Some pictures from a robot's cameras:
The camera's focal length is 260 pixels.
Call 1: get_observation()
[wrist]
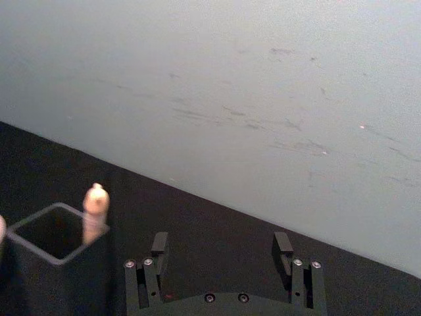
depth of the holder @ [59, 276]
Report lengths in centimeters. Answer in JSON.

{"value_cm": 19.2}

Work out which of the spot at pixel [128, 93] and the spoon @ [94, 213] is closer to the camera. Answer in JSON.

{"value": "spoon @ [94, 213]"}

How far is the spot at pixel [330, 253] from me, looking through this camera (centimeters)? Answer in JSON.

{"value_cm": 40.9}

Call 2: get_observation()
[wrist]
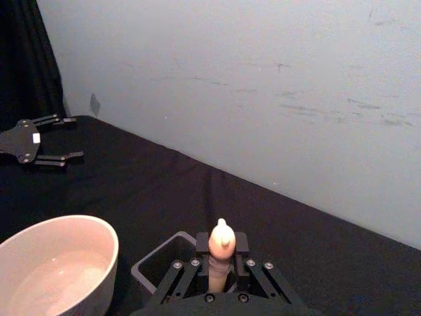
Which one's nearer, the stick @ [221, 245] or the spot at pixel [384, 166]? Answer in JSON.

{"value": "stick @ [221, 245]"}

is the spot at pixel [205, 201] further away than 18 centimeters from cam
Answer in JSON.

{"value": true}

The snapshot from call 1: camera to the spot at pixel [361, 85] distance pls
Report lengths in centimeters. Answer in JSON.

{"value_cm": 34.6}

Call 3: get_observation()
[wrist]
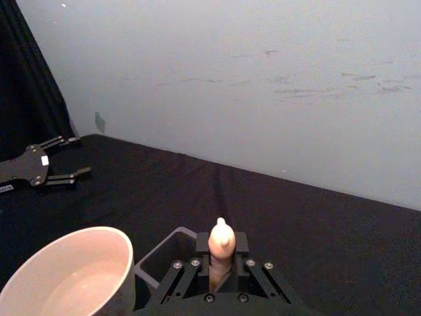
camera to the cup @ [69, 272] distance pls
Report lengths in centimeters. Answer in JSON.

{"value_cm": 31.6}

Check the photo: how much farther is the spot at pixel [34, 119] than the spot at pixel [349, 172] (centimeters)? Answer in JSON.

{"value_cm": 50.2}

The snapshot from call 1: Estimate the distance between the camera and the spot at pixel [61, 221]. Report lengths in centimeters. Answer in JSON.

{"value_cm": 24.5}

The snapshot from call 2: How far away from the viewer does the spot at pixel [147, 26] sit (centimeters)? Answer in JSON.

{"value_cm": 53.0}

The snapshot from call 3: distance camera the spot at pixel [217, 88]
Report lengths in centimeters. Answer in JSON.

{"value_cm": 47.3}

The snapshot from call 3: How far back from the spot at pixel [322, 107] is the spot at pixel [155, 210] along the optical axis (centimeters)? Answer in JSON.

{"value_cm": 7.5}

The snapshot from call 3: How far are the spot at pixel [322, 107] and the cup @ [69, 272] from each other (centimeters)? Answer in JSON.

{"value_cm": 40.2}

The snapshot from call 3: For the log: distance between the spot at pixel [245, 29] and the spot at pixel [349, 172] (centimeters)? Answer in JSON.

{"value_cm": 26.7}

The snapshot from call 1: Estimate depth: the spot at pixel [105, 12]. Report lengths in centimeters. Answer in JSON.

{"value_cm": 46.8}

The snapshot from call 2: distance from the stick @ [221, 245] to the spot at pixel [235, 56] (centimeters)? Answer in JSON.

{"value_cm": 35.9}

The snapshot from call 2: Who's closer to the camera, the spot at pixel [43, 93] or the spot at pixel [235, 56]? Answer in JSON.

{"value": "spot at pixel [235, 56]"}

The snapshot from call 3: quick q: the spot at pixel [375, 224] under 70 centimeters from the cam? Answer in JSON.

{"value": true}

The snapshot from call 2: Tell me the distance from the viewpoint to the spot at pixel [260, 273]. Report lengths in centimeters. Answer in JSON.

{"value_cm": 12.7}

